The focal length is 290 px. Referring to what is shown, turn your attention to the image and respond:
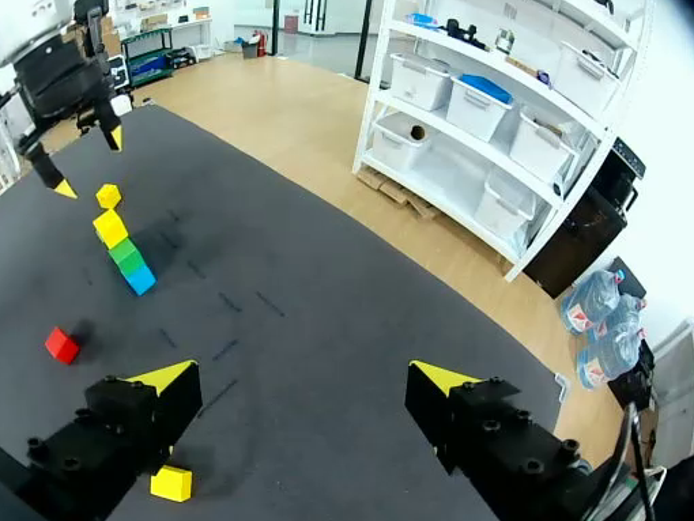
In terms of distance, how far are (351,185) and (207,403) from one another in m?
1.520

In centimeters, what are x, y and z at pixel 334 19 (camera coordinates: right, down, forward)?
(-5.4, -309.4, 273.0)

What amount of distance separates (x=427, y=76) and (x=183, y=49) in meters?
3.288

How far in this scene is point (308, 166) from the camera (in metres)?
1.682

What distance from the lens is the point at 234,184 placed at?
0.432 m

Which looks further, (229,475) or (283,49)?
(283,49)

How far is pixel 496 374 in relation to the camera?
306mm

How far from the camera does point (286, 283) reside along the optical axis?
338 mm

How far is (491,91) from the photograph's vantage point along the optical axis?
1.028m

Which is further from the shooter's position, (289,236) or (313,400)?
(289,236)

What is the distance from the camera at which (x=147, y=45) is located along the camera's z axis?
2200 millimetres

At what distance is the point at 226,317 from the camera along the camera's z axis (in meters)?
0.296

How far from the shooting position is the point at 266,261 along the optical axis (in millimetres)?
352

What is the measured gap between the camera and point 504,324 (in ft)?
3.994

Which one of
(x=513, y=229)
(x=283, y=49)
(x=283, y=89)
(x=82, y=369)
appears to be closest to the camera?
(x=82, y=369)

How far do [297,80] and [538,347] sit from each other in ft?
10.327

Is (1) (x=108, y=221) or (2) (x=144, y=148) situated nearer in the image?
(1) (x=108, y=221)

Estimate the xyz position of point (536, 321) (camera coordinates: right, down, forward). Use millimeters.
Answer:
(1017, 313, 1261)

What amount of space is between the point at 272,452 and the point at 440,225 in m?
1.503

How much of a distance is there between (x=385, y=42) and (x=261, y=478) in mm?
1558

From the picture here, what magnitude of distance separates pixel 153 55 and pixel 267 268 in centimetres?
364.2

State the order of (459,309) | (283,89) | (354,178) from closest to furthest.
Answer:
(459,309) < (354,178) < (283,89)

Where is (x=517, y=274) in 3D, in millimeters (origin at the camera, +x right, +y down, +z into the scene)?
(982, 72, 1440)
